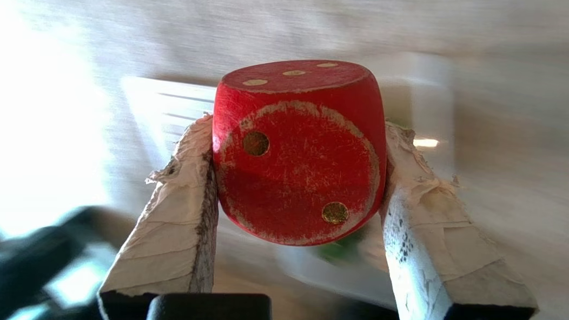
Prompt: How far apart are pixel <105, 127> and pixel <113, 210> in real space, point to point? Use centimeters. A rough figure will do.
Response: Just about 23 centimeters.

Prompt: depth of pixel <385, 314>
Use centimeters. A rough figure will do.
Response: Maybe 52 centimeters.

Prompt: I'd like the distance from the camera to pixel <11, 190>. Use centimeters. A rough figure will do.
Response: Around 101 centimeters.

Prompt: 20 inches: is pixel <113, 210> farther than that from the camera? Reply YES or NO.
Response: YES

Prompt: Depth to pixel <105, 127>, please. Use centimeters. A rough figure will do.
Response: Its depth is about 61 centimeters.

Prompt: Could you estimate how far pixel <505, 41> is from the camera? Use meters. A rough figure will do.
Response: Pixel <505, 41> sits about 0.29 meters away.

